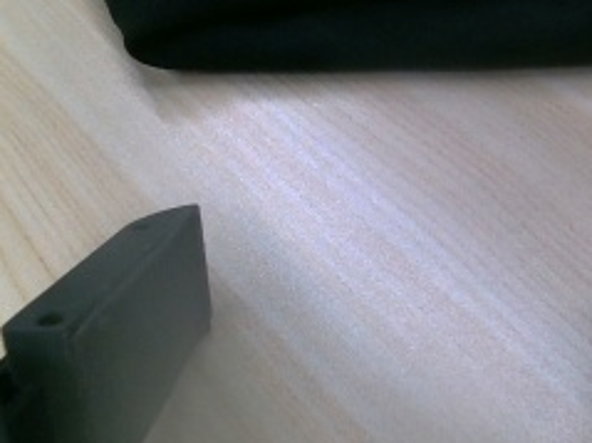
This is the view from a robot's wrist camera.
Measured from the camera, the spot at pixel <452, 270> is 10.0 cm away.
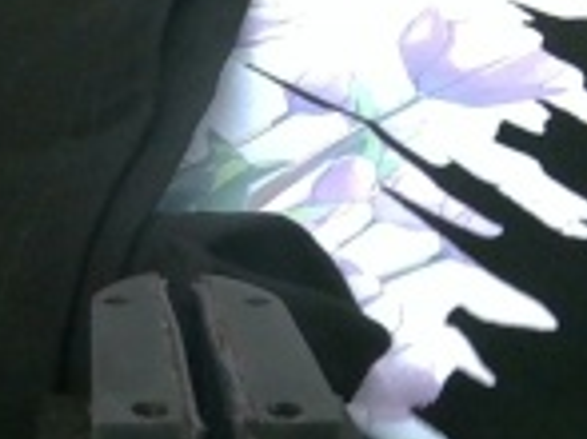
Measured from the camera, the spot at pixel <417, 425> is 14.5 cm away.
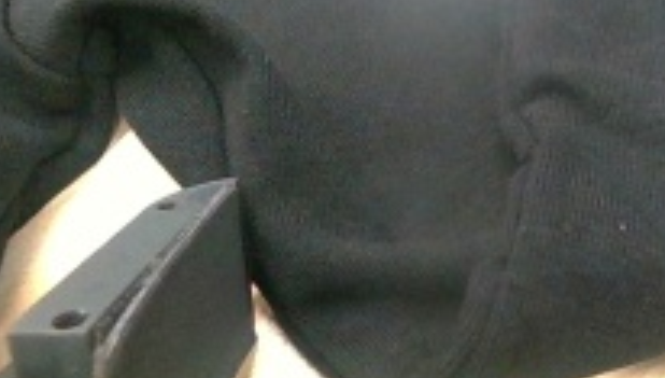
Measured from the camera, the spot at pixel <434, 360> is 8.3 cm away.
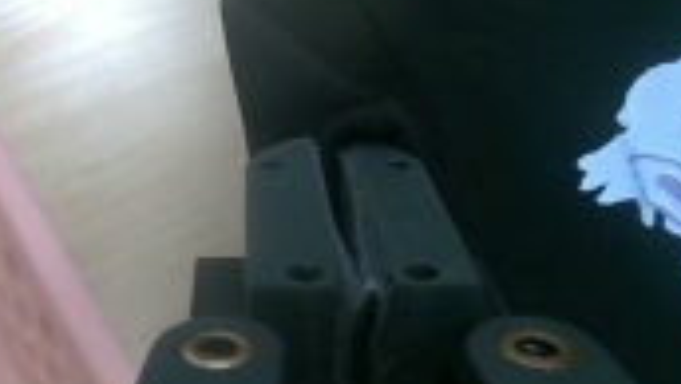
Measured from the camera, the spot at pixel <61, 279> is 12.8 cm away.
